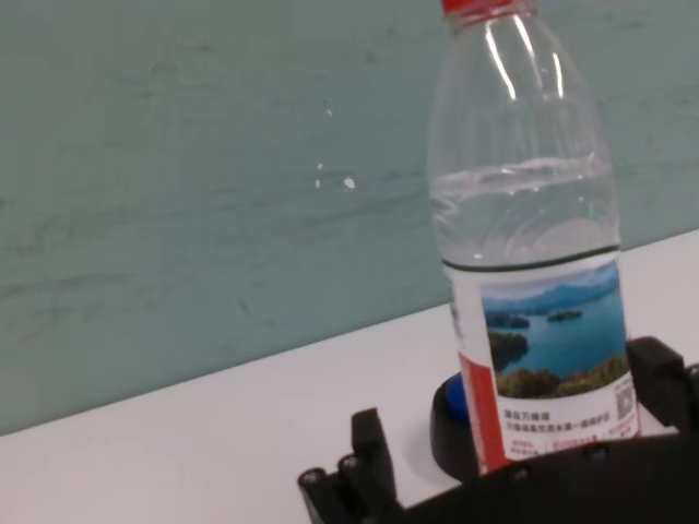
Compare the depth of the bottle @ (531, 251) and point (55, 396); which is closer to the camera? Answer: the bottle @ (531, 251)
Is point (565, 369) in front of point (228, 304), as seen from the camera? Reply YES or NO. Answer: YES
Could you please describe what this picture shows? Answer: A clear plastic bottle with a red cap and a lake scene on its label stands on a white surface by a dark gripper, with a round black and blue object behind it and a scuffed grey-green wall in the background.
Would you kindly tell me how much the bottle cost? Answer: I'm sorry, but the photo can't tell me its price.
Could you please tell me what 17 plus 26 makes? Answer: It makes 43.
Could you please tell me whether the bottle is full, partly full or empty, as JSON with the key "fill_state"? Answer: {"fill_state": "partly full"}
